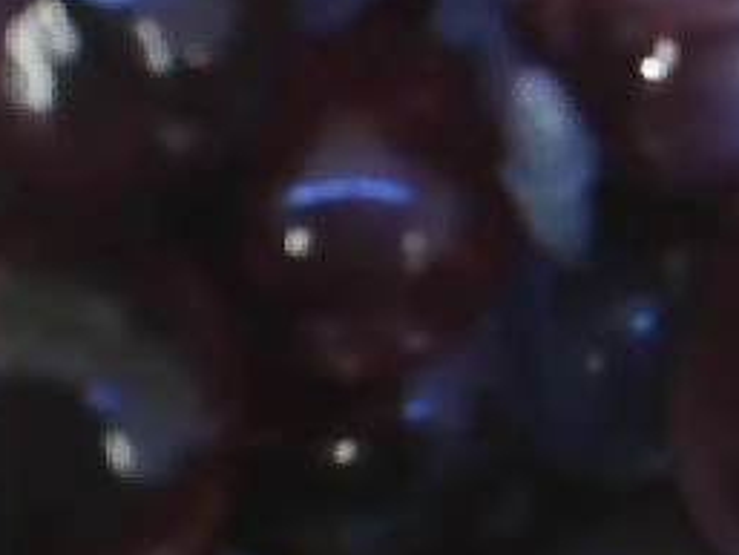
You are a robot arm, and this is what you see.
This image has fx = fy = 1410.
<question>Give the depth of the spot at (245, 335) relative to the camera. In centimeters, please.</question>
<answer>approx. 8.7 centimeters</answer>
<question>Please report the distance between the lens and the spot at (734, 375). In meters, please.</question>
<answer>approx. 0.087 meters</answer>
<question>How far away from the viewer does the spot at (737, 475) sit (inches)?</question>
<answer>approx. 3.5 inches</answer>
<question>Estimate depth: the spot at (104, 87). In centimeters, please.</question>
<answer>approx. 7.6 centimeters</answer>
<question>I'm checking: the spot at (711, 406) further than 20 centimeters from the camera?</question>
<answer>no</answer>
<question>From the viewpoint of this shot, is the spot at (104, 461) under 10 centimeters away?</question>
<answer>yes</answer>
